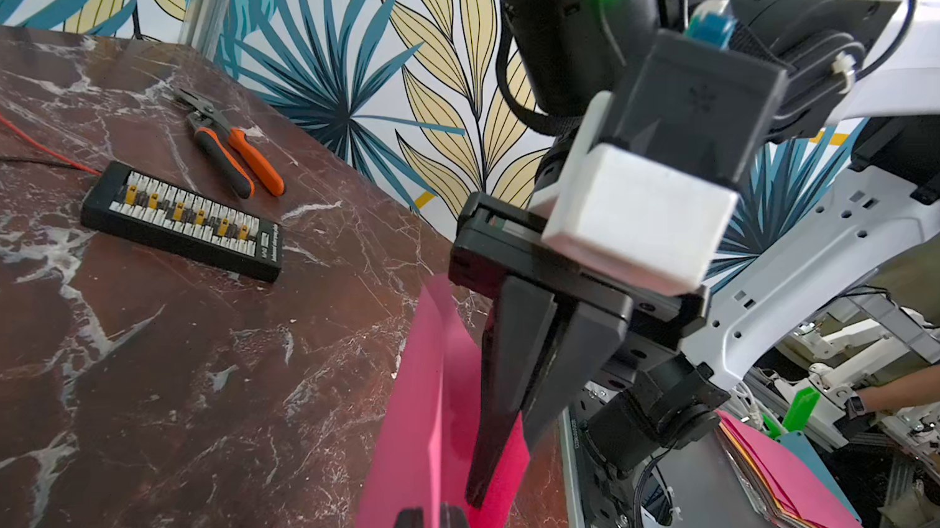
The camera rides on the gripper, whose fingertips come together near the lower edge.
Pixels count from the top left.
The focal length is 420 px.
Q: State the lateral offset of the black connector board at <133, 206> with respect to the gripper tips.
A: About 229 mm left, I think.
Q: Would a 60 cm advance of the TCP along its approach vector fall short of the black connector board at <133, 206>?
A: Nope.
